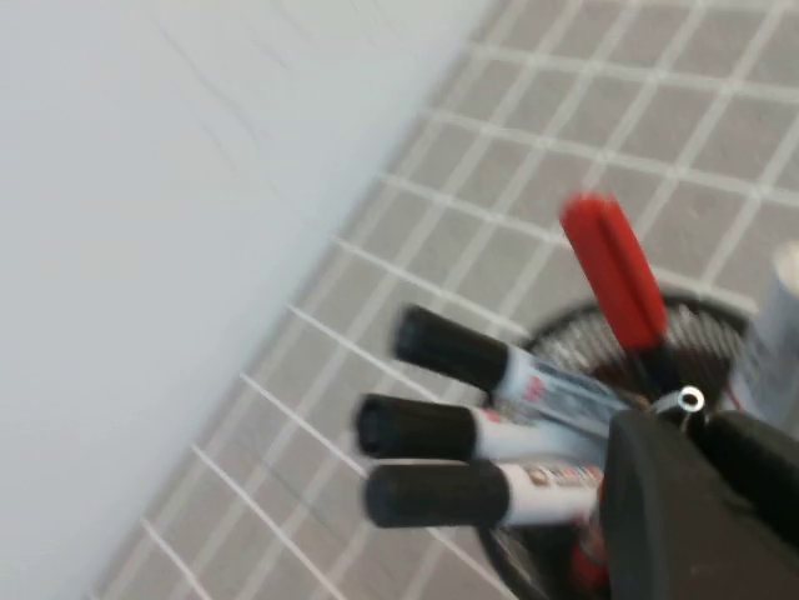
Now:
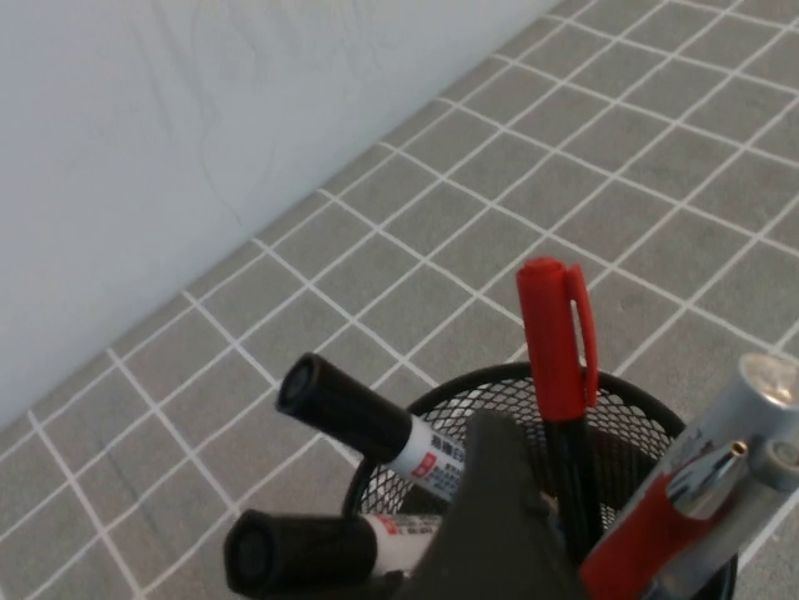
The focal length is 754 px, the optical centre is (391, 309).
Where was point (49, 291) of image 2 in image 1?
[179, 343]
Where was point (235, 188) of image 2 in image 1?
[306, 201]
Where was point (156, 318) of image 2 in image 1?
[274, 337]
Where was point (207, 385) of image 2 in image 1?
[333, 386]
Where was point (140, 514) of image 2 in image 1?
[308, 513]
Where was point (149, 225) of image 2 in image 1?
[242, 260]
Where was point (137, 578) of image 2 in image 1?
[320, 568]
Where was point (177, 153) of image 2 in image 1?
[246, 189]
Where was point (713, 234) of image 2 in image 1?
[770, 108]
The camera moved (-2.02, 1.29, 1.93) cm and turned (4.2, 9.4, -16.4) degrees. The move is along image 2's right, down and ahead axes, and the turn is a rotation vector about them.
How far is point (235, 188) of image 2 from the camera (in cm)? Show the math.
In image 1: (306, 201)
Lens distortion: small
Without the rotation = (306, 201) rotated by (-4.2, -9.4, 16.4) degrees = (208, 216)
Disparity in y = 216 - 188 = 28 px
Pixels from centre = 216 - 309 = -93 px
Depth = (focal length * move down - pixels from centre * move ahead) / disparity = (754 * 1.29 - (-93) * 1.93) / 28 = (972.66 - (-179.49)) / 28 = 1152.15 / 28 = 41.1 cm
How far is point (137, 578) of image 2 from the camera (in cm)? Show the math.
In image 1: (320, 568)
Lens distortion: small
Without the rotation = (320, 568) rotated by (-4.2, -9.4, 16.4) degrees = (105, 591)
Disparity in x = 105 - 137 = -32 px
Pixels from centre = 105 - 391 = -286 px
Depth = (focal length * move right - pixels from centre * move ahead) / disparity = (754 * (-2.02) - (-286) * 1.93) / (-32) = (-1523.08 - (-551.98)) / (-32) = -971.1 / (-32) = 30.3 cm
